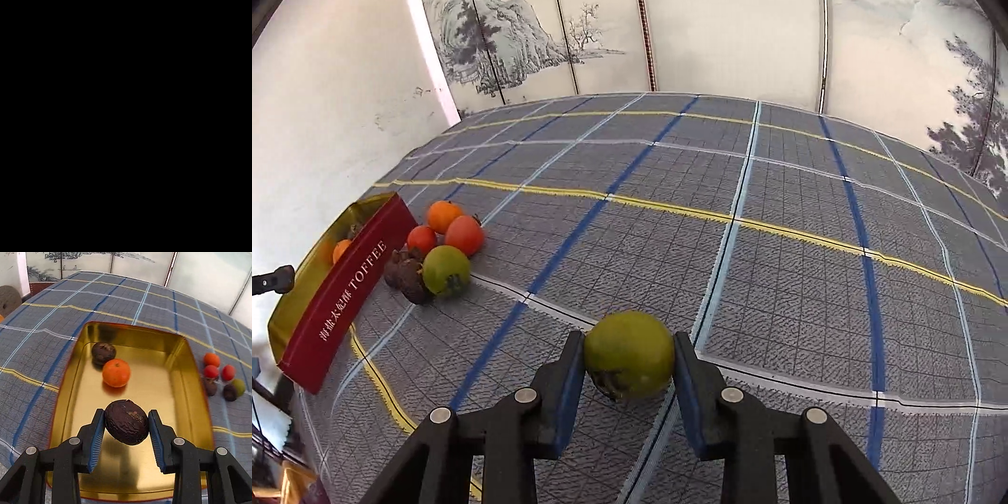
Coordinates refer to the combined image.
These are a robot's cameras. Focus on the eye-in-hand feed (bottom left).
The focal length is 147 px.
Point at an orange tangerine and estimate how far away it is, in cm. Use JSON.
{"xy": [116, 372], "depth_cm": 19.5}
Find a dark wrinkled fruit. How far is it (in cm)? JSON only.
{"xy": [103, 353], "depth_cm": 21.9}
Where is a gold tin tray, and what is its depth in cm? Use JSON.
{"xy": [187, 366], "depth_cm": 22.4}
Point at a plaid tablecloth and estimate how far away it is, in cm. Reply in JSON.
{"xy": [30, 347], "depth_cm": 23.3}
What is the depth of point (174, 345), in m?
0.256
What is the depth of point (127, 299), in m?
0.389
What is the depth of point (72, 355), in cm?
17.9
